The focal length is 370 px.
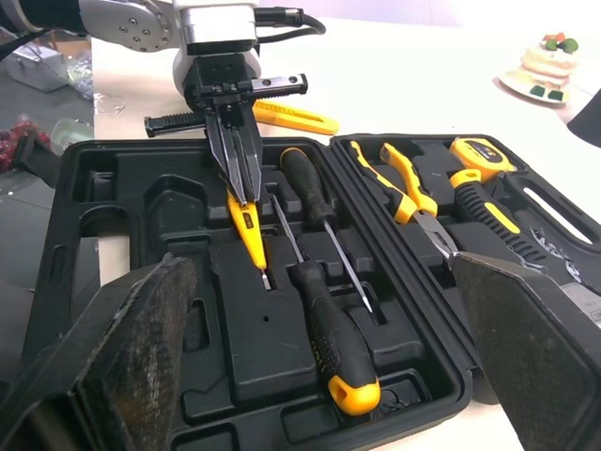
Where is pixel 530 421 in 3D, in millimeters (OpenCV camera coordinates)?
(44, 37, 69)

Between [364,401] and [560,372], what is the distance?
115 mm

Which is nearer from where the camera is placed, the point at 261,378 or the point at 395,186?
the point at 261,378

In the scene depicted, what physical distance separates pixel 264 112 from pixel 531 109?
422mm

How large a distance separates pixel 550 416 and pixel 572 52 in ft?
2.211

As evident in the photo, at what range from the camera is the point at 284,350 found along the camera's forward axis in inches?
7.02

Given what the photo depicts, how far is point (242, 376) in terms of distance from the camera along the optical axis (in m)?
0.166

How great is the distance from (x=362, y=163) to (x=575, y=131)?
0.398 metres

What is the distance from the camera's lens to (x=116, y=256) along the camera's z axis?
21.9 centimetres

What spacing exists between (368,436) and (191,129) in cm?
22.8

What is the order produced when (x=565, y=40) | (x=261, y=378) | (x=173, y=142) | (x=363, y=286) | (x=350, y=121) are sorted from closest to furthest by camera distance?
(x=261, y=378)
(x=363, y=286)
(x=173, y=142)
(x=350, y=121)
(x=565, y=40)

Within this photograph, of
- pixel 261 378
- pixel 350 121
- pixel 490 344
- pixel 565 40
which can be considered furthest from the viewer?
pixel 565 40

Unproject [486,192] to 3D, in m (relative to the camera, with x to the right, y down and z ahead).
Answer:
(0.159, -0.030, 0.310)

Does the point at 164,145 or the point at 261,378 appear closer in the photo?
the point at 261,378

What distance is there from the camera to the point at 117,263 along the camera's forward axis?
0.215 meters

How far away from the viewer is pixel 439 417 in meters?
0.157

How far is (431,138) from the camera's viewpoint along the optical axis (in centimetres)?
35.1

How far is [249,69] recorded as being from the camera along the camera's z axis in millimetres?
263

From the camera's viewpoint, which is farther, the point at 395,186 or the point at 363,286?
the point at 395,186

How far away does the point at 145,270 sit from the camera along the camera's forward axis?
8.0 centimetres

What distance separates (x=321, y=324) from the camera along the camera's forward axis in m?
0.187

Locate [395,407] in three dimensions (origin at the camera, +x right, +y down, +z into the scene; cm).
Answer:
(4.6, 8.7, 17.6)

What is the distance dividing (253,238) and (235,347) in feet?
0.239
